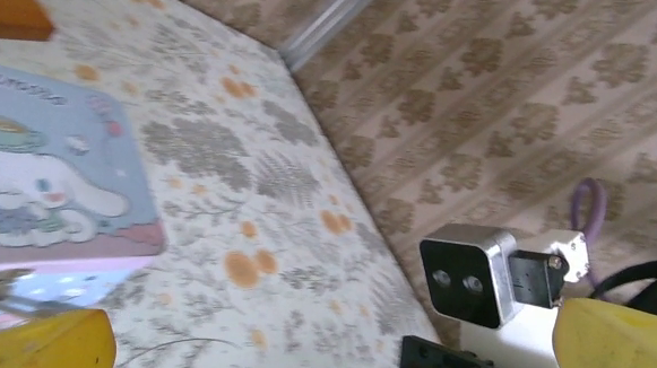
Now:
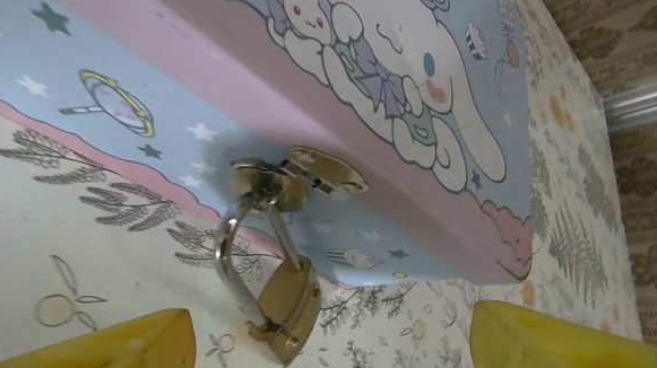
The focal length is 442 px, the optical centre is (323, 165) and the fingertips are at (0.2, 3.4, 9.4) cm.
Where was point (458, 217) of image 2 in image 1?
[96, 251]
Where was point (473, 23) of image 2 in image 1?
[70, 134]
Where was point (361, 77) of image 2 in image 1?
out of view
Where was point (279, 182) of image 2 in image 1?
out of view
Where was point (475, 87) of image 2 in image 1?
[86, 172]
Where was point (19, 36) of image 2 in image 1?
out of view
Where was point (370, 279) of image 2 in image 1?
[96, 295]
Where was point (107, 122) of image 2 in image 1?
out of view
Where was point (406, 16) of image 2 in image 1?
[14, 169]
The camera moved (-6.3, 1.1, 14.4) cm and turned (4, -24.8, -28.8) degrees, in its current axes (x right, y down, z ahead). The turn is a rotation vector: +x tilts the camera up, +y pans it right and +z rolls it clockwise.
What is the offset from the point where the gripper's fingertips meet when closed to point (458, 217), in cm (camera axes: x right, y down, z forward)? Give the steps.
Same point in image 1: (96, 251)
Lens distortion: small
Corrected for the turn = (96, 251) rotated by (-4, 24.8, 28.8) degrees = (279, 207)
Shift in x = 279 − 458 = -179 px
Pixels from centre = 279 − 323 = -44 px
Depth = (focal length × move right − pixels from centre × move ahead) / shift = (442 × (-6.3) − (-44) × 14.4) / (-179) = (-2784.6 − (-633.6)) / (-179) = -2151 / (-179) = 12.0 cm
Right of the camera = (x − centre x) × depth / focal length = (458 − 323) × 12.0 / 442 = 3.7 cm
Down from the camera = (y − centre y) × depth / focal length = (217 − 165) × 12.0 / 442 = 1.4 cm
Offset = (right, down, depth) − fingertips = (3.7, 1.4, 12.0) − (0.2, 3.4, 9.4) = (3.5, -2.0, 2.6) cm
Would closing now pinch that exact spot? no
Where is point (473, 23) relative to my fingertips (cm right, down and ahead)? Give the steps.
Same point in image 1: (70, 134)
Lens distortion: small
Corrected for the turn = (70, 134) rotated by (-4, 24.8, 28.8) degrees = (310, 107)
Shift in x = 310 − 473 = -163 px
Pixels from centre = 310 − 323 = -13 px
Depth = (focal length × move right − pixels from centre × move ahead) / shift = (442 × (-6.3) − (-13) × 14.4) / (-163) = (-2784.6 − (-187.2)) / (-163) = -2597.4 / (-163) = 15.9 cm
Right of the camera = (x − centre x) × depth / focal length = (473 − 323) × 15.9 / 442 = 5.4 cm
Down from the camera = (y − centre y) × depth / focal length = (23 − 165) × 15.9 / 442 = -5.1 cm
Offset = (right, down, depth) − fingertips = (5.4, -5.1, 15.9) − (0.2, 3.4, 9.4) = (5.2, -8.5, 6.5) cm
Would closing now pinch that exact spot? no
